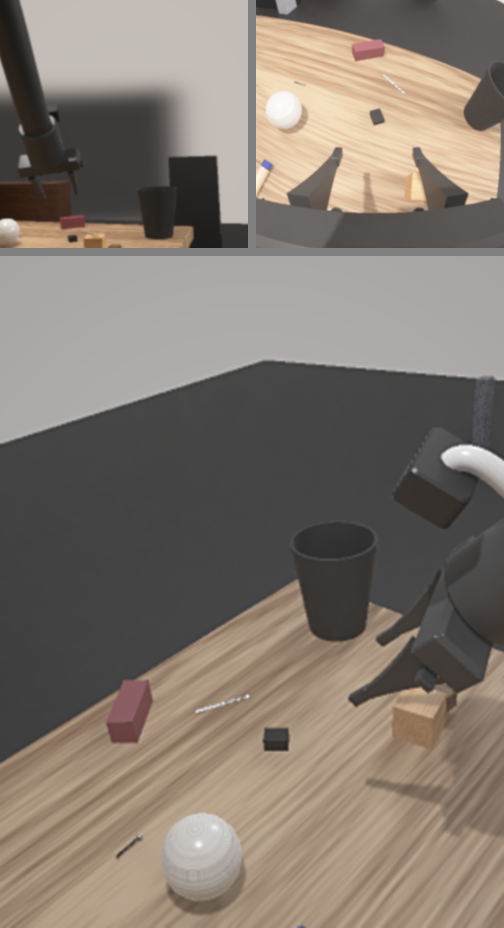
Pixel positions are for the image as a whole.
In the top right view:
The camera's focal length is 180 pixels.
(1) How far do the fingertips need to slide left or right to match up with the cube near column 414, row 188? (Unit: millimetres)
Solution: From here, 45 millimetres right.
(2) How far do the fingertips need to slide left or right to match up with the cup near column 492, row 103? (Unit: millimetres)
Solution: From here, 166 millimetres right.
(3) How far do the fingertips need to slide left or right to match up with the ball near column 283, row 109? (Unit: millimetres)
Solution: From here, 129 millimetres left.
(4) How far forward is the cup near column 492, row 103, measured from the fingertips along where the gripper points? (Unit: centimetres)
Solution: I'd say 8.6 centimetres.
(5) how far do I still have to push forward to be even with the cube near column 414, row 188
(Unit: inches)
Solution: About 1.6 inches.
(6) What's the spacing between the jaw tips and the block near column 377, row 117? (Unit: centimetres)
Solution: 13.2 centimetres in a straight line.
